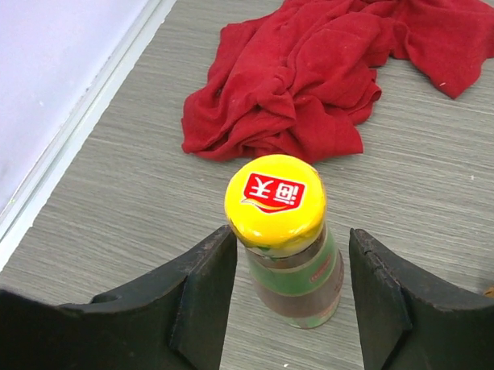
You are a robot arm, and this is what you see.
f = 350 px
sideways move to the yellow-capped sauce bottle at (275, 201) = Left by 0.5cm.
